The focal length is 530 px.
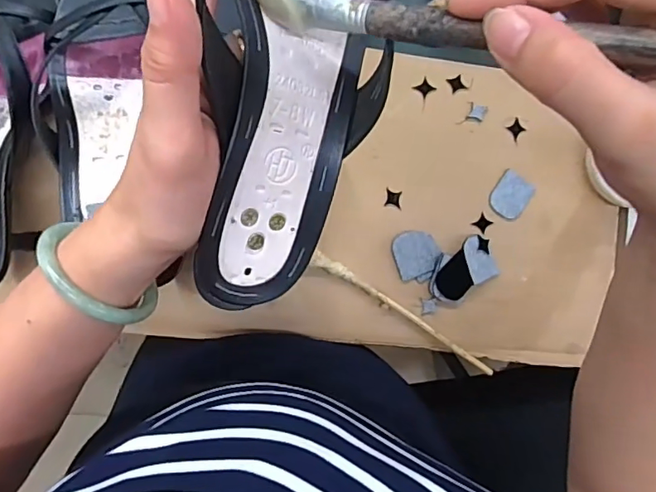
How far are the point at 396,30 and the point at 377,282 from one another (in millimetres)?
276

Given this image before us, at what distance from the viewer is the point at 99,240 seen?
0.742 feet

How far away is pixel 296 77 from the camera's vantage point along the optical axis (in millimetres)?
231

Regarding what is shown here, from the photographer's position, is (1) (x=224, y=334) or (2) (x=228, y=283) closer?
(2) (x=228, y=283)

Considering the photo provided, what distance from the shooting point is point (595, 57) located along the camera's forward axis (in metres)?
0.146

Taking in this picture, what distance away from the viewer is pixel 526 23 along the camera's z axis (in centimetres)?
15.4

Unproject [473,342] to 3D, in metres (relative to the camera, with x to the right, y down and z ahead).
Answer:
(0.128, 0.084, 0.454)

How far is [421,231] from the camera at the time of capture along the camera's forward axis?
1.451 ft

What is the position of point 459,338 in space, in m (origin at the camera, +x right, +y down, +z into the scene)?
(0.114, 0.080, 0.451)

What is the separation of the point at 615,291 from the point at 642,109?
12.7cm

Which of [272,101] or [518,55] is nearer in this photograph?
[518,55]

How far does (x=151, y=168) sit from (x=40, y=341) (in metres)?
0.106

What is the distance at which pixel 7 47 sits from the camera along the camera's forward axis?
349mm

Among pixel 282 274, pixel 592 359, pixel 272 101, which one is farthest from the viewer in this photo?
pixel 592 359

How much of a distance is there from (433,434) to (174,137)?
14.41 inches

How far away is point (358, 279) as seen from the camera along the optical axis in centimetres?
43.1

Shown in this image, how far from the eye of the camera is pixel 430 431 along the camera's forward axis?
45.7cm

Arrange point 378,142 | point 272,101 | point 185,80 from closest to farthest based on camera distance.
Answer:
point 185,80 < point 272,101 < point 378,142

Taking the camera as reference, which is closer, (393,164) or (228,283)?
(228,283)

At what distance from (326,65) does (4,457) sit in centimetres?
25.2

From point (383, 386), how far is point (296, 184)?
28.4cm

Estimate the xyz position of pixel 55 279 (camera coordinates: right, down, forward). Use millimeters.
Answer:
(-118, 15, 232)

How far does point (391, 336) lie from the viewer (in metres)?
0.442
